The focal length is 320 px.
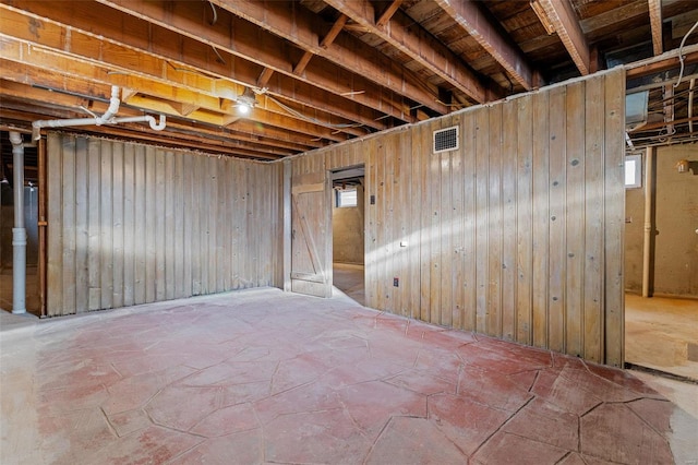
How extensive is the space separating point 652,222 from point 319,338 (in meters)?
5.75

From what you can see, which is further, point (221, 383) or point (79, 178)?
point (79, 178)

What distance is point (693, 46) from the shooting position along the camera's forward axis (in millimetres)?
2195

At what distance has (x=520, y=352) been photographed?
111 inches

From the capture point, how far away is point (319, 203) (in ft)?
16.8

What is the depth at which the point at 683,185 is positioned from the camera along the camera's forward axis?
16.6 feet

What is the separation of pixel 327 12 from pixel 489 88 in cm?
177

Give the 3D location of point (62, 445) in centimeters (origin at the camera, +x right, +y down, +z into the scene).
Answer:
(-143, 107, 162)

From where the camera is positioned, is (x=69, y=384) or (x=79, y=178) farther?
(x=79, y=178)

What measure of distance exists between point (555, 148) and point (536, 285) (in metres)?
1.22

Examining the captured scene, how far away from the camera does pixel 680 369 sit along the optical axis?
8.13 ft

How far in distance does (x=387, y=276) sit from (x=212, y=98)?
9.35 ft

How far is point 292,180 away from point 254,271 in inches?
70.2

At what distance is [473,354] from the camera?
9.11ft

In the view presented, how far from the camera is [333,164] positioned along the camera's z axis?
16.2 feet

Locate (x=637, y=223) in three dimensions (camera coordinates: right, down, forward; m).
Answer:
(4.85, -0.16, 5.46)

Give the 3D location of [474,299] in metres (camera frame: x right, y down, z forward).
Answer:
(1.30, 0.69, 3.35)

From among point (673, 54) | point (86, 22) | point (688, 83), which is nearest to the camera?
point (86, 22)

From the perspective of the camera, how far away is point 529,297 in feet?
9.84

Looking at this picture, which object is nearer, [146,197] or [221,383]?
[221,383]

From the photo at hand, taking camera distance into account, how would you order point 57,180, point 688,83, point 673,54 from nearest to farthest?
1. point 673,54
2. point 688,83
3. point 57,180

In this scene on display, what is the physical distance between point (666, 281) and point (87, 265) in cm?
852

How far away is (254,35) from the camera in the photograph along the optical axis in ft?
7.41
